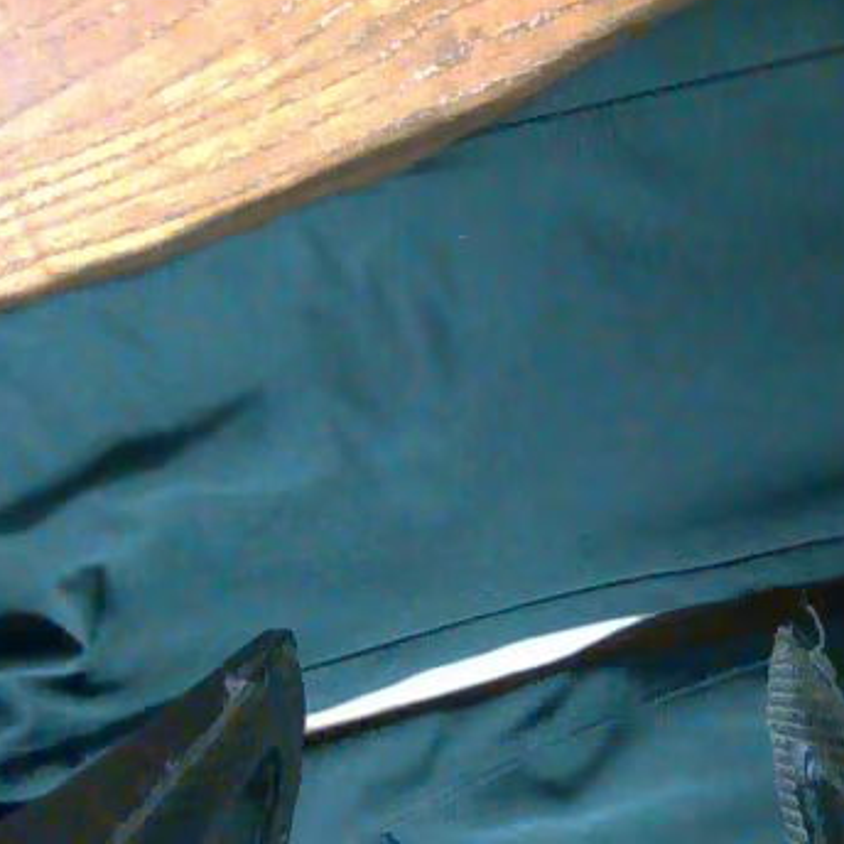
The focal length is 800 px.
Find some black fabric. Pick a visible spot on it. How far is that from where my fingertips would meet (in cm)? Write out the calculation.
Where the fingertips would meet: at (528, 691), depth ≈ 9.5 cm
Black fabric: at (801, 320), depth ≈ 18.3 cm
Forward = object depth - fingertip depth = 18.3 - 9.5 = 8.8 cm
Right of the fingertips ≈ 6.2 cm
Down from the fingertips ≈ -5.3 cm
Total distance = √(forward² + right² + down²) = √(8.8² + 6.2² + (-5.3)²) = 12.0 cm
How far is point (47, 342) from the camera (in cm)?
24.4
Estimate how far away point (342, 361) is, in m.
0.219
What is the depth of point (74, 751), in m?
0.294
